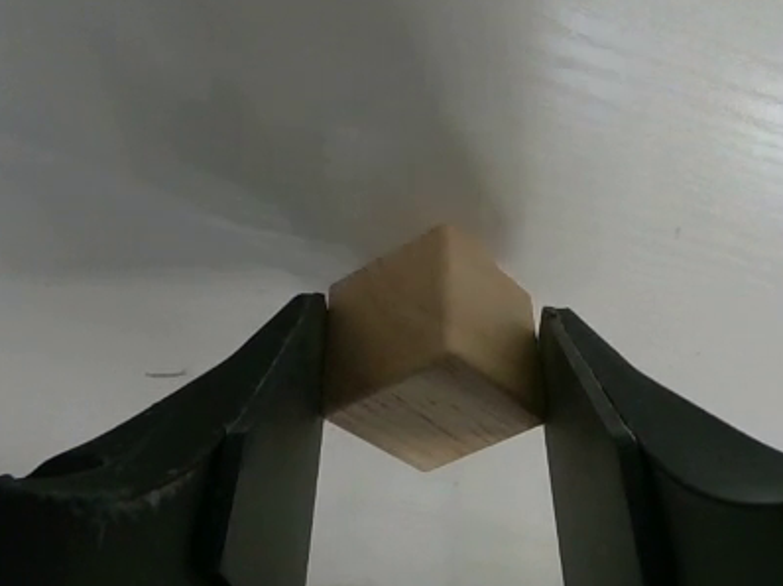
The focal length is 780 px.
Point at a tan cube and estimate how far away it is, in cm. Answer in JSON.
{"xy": [433, 366], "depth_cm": 12.1}
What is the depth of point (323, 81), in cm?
13.2
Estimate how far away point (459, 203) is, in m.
0.153
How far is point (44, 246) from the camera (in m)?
0.153
